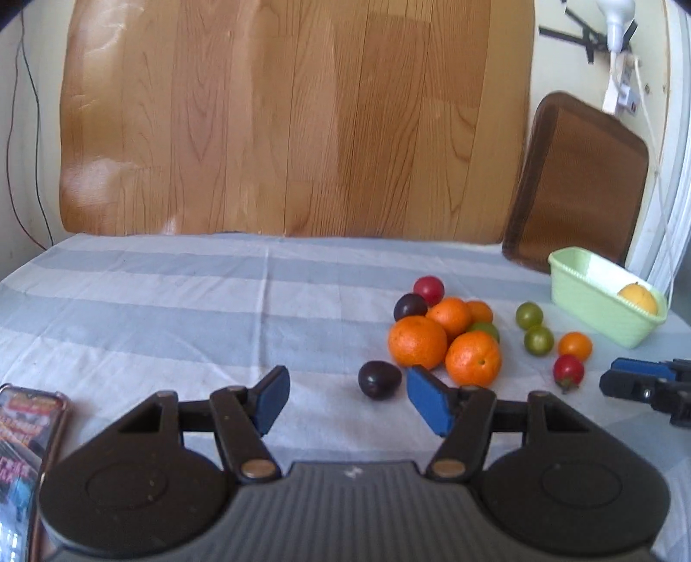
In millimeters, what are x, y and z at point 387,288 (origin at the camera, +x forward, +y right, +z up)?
(323, 34, 9)

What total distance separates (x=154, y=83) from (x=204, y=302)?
35.3 centimetres

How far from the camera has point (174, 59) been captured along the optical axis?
304mm

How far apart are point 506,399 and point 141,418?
0.702 feet

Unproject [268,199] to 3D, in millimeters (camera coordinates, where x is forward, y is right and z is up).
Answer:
(432, -121, 139)

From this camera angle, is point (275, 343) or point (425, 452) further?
point (275, 343)

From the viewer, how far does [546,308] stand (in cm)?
32.8

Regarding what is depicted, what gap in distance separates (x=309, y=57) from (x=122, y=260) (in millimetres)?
350

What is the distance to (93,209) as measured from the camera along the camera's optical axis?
0.376 m

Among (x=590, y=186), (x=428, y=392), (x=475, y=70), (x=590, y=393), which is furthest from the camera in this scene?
(x=590, y=186)

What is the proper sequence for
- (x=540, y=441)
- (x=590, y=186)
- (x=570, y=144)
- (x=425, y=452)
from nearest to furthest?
1. (x=540, y=441)
2. (x=425, y=452)
3. (x=570, y=144)
4. (x=590, y=186)

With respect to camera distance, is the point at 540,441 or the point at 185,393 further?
the point at 185,393

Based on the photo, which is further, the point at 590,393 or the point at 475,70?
the point at 475,70

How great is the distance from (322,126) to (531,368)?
38.1cm

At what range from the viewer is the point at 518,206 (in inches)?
18.49

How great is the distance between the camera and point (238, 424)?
7.6 cm

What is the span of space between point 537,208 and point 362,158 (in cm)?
30.8

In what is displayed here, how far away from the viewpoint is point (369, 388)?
18.4 centimetres

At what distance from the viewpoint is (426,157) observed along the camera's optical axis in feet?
1.411

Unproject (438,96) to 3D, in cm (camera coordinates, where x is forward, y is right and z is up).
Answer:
(38.2, 12.0, 28.5)

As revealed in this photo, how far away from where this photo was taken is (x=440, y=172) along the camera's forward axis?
44.4 cm

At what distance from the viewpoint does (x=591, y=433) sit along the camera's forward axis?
0.198 ft

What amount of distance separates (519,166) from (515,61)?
177 millimetres
